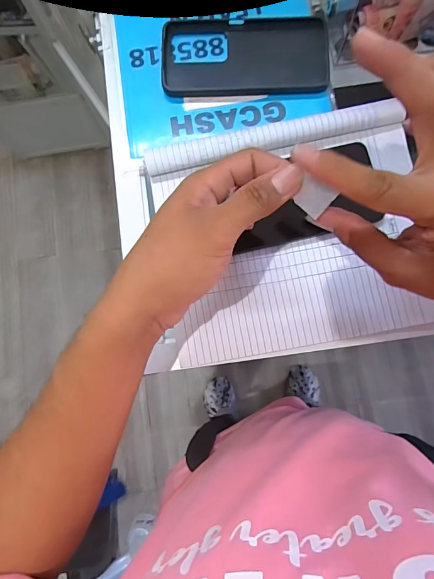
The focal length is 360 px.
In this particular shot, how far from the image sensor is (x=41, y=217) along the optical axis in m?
1.476

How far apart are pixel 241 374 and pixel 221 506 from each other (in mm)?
1084

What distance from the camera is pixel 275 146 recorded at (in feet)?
1.131

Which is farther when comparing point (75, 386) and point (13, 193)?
point (13, 193)

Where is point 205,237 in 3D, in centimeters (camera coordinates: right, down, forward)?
(-0.7, -2.9, 20.5)

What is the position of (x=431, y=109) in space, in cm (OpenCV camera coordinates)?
(10.9, -9.2, 18.5)

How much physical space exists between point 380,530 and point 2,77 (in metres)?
1.408

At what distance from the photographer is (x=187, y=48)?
0.382 meters

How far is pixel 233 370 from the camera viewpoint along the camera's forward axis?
1319mm

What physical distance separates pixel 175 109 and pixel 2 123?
151.1 cm

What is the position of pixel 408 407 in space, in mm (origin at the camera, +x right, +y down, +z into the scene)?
(699, 430, 1322)

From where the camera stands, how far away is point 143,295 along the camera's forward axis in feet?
0.708

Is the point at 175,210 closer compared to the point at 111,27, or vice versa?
the point at 175,210

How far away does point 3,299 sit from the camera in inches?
56.63

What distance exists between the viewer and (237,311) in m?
0.331

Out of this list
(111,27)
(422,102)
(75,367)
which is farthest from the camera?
(111,27)

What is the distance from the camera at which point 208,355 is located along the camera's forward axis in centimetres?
32.7

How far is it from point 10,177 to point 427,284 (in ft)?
5.541

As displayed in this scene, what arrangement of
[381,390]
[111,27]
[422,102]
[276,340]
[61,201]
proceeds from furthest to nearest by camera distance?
[61,201]
[381,390]
[111,27]
[276,340]
[422,102]

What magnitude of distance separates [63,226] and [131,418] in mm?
801

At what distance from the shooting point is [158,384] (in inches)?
53.64

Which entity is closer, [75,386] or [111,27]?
[75,386]

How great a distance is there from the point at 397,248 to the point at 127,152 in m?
0.272
